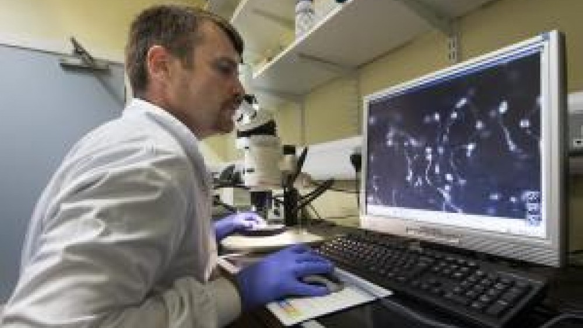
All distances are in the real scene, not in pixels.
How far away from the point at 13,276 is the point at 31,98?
1.19 m

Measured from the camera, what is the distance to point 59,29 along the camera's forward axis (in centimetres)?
279

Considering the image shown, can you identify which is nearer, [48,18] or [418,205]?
[418,205]

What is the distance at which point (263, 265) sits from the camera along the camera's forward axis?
734 mm

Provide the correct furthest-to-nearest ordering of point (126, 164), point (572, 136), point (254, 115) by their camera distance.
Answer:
point (254, 115), point (572, 136), point (126, 164)

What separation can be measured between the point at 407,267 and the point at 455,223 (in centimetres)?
15

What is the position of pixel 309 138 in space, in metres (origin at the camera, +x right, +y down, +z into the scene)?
(0.10, -0.14, 2.12)

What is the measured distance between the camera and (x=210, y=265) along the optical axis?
35.5 inches

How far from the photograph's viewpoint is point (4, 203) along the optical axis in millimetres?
2568

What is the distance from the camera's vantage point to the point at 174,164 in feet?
2.08

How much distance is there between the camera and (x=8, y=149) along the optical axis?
2609 millimetres

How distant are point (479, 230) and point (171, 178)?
54 cm

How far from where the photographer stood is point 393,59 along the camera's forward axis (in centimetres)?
151

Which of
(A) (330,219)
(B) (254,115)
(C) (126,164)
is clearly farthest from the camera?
(A) (330,219)

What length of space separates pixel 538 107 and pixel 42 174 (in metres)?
2.97

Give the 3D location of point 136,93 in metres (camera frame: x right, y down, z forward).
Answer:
(-0.40, -0.18, 1.01)

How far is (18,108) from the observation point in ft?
8.70

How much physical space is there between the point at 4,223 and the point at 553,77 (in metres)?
3.03

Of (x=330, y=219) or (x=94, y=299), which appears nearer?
(x=94, y=299)

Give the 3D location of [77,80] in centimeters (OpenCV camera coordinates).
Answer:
(-155, -61, 287)

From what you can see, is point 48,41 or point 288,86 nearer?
point 288,86

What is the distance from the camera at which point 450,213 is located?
0.77m

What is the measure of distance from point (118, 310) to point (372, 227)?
641 mm
